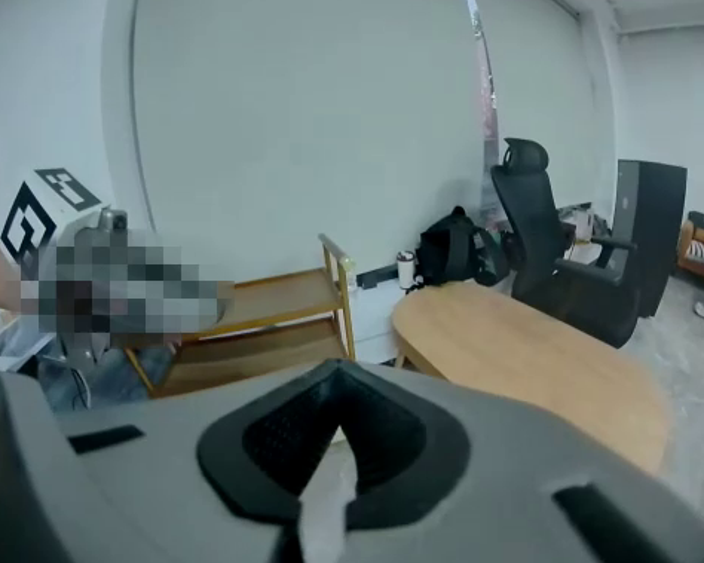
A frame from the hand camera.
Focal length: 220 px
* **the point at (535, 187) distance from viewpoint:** 88.3 cm
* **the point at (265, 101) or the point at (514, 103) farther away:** The point at (514, 103)
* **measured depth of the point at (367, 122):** 84.4 cm
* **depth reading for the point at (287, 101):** 70.7 cm
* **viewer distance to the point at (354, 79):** 74.0 cm
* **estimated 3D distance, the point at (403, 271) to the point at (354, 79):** 93.7 cm
